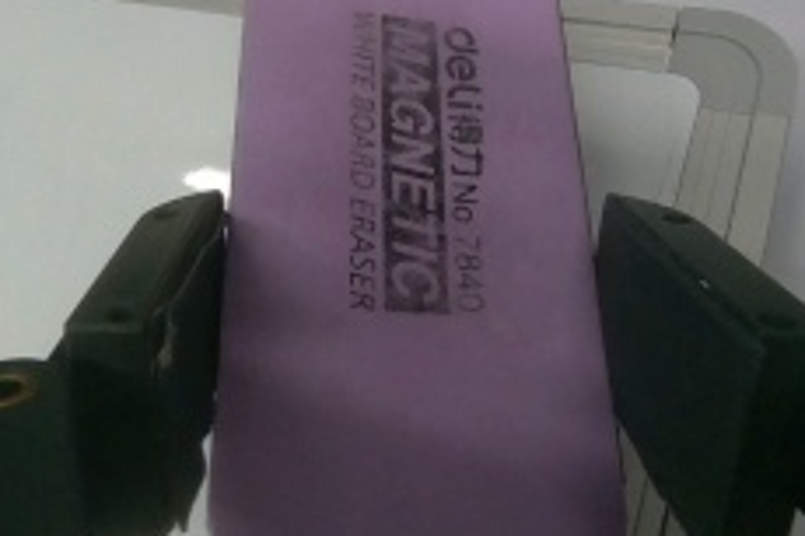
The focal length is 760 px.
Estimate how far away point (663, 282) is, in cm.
8.2
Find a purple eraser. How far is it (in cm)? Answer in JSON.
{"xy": [414, 450], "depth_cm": 8.6}
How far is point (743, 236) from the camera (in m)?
0.144
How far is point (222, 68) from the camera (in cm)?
20.4
